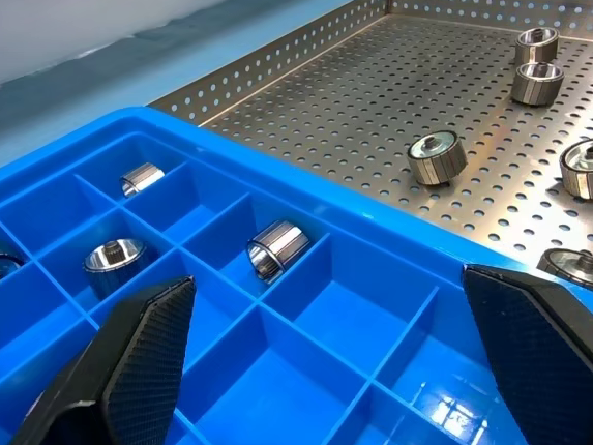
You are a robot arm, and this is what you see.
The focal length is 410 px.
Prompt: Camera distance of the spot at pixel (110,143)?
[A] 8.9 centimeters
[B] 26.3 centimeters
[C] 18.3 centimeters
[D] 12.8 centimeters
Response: B

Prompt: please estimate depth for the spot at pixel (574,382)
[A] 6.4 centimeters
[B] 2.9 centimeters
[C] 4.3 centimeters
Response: A

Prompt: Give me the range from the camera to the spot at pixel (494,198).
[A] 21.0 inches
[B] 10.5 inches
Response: B

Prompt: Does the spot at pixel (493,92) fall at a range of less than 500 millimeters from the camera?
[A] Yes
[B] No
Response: A

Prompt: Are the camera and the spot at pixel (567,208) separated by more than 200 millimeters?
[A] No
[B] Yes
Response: B

